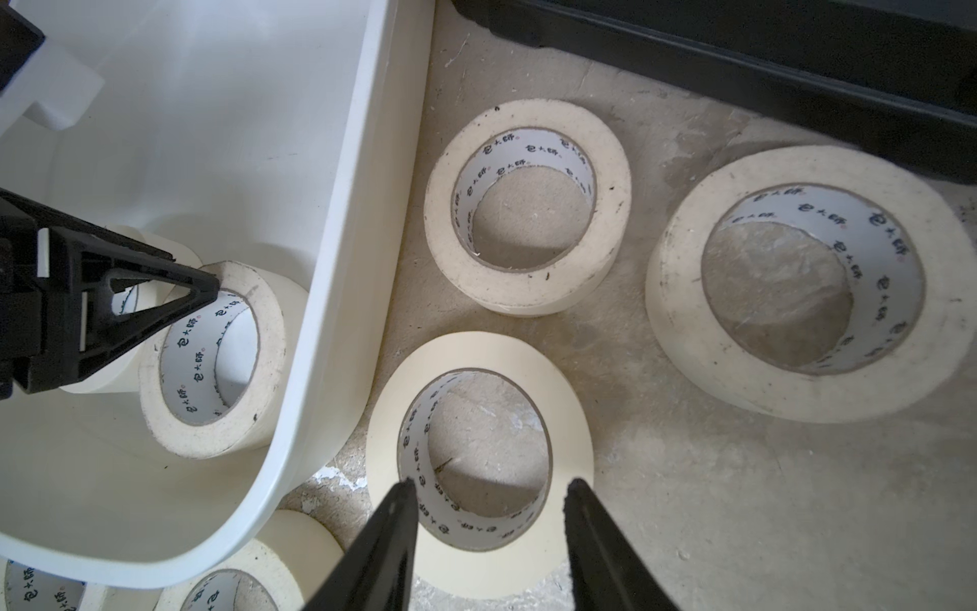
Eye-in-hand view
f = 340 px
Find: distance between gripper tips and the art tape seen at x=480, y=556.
Approximately 0.090 metres.
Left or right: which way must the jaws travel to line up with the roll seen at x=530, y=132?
Pretty sure it's right.
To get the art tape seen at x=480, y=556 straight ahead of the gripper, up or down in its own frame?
Move down.
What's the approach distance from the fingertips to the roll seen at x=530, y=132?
0.157 metres or so.
